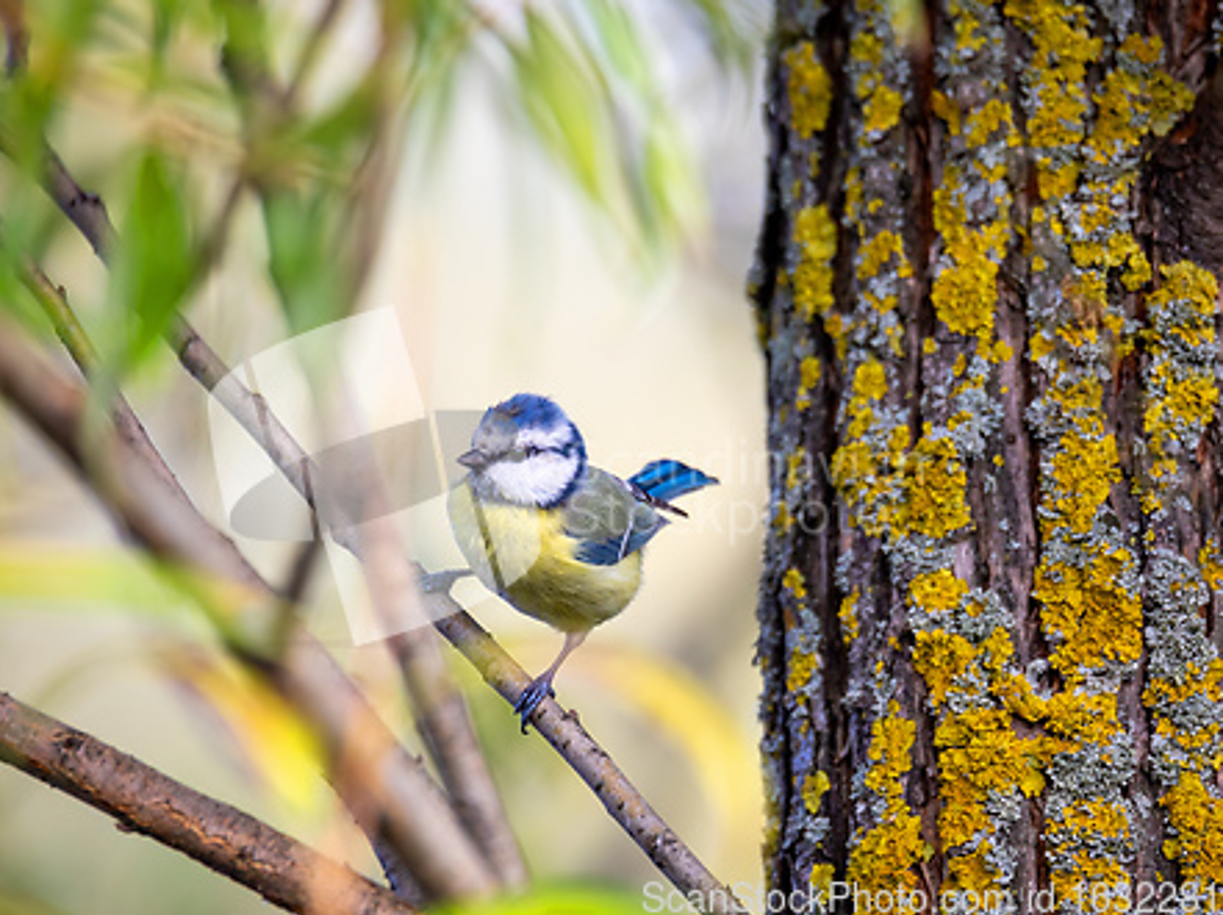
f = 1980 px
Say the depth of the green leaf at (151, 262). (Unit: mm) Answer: About 416mm
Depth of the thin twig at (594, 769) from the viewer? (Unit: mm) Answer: About 500mm
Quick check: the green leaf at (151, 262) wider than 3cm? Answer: No
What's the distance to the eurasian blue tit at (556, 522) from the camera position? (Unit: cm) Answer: About 65.9cm
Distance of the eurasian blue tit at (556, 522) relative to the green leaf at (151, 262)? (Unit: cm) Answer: About 26.6cm
